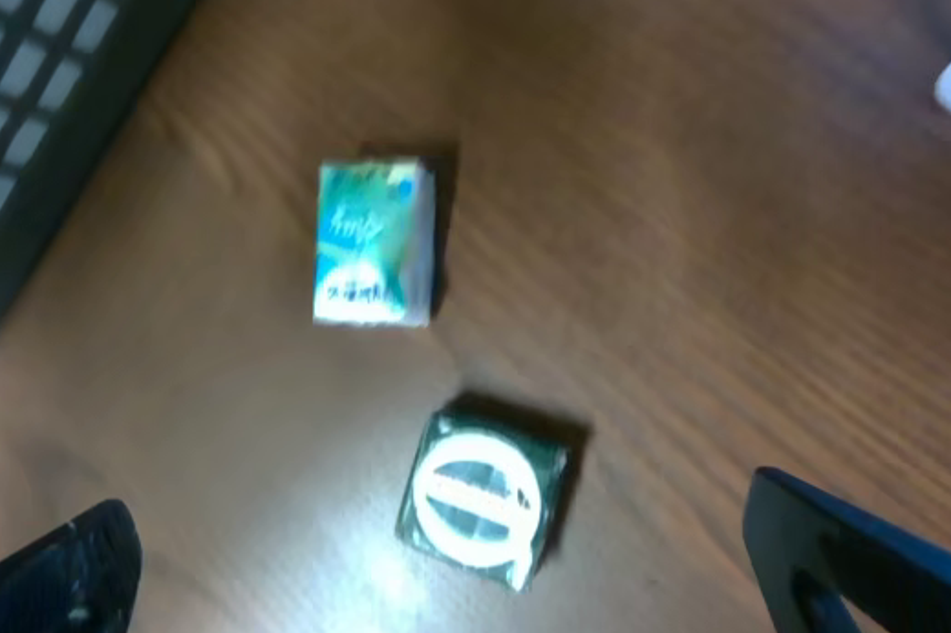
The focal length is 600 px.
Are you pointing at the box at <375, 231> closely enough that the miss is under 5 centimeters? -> Yes.
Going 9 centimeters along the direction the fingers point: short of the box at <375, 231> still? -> Yes.
